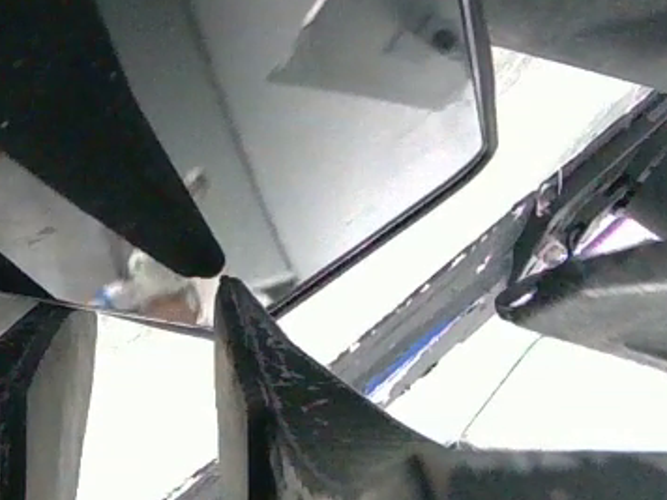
The camera depth at the surface at <103, 227> is 4.3 in.
Looking at the surface at <214, 485> and the surface at <548, 238>, the camera sits closer to the surface at <214, 485>.
The surface at <360, 345> has a depth from the camera of 12.6 in.
